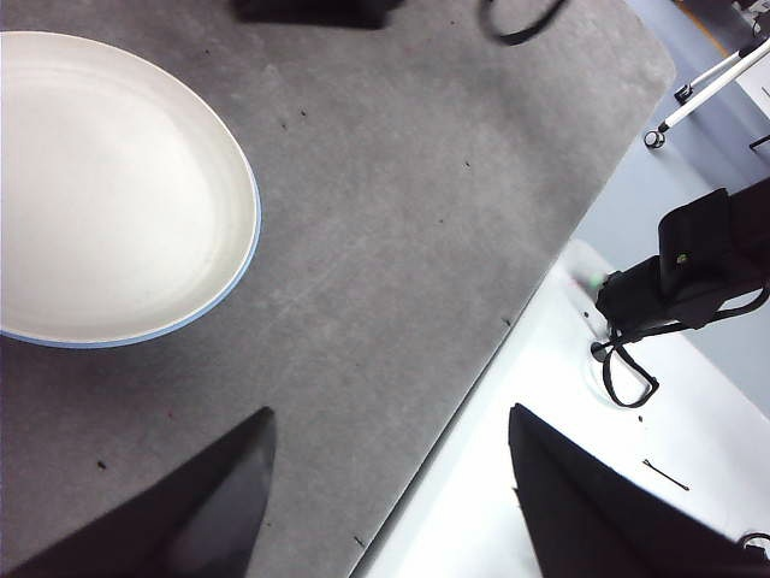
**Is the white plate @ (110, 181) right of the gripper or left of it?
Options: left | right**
left

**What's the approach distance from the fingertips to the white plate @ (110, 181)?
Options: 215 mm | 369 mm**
215 mm

